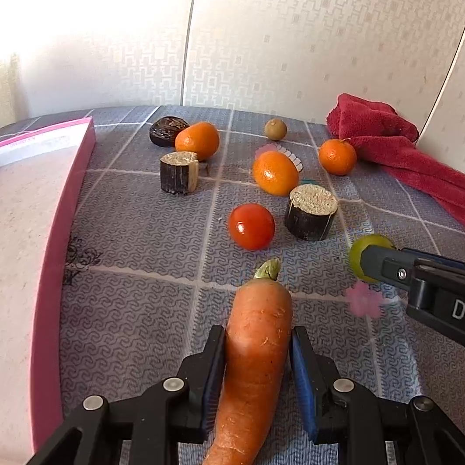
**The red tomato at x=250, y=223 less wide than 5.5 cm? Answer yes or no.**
Yes

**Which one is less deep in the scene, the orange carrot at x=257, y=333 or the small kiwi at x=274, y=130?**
The orange carrot

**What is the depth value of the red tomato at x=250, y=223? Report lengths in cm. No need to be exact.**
16 cm

